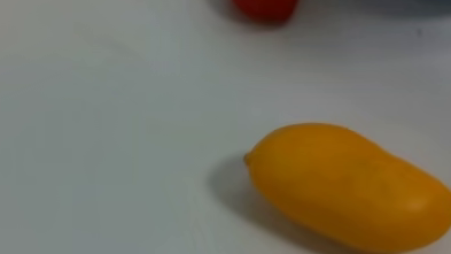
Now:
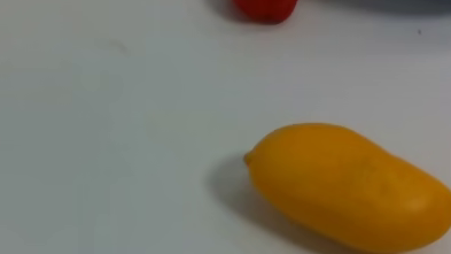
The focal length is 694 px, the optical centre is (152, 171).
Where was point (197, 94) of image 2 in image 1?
[198, 95]
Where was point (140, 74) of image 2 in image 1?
[141, 74]
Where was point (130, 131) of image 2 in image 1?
[130, 132]
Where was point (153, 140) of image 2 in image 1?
[153, 141]
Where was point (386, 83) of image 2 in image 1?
[387, 83]
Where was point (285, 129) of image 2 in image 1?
[285, 129]
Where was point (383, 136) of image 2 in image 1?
[384, 136]
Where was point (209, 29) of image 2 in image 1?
[210, 29]
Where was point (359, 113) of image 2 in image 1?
[360, 113]
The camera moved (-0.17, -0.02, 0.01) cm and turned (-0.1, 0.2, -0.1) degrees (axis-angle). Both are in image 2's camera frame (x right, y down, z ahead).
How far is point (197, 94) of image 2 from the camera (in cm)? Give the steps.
Same point in image 1: (198, 95)
Lens distortion: small
Corrected for the turn = (198, 95) rotated by (0.1, -0.2, 0.1) degrees = (196, 94)
Shift in x = 196 - 197 = -1 px, too small to triangulate
Depth ~ 50.8 cm
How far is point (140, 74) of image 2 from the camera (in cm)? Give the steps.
Same point in image 1: (141, 74)
Lens distortion: small
Corrected for the turn = (141, 74) rotated by (0.1, -0.2, 0.1) degrees = (139, 73)
Shift in x = 139 - 140 = -1 px, too small to triangulate
Depth ~ 52.3 cm
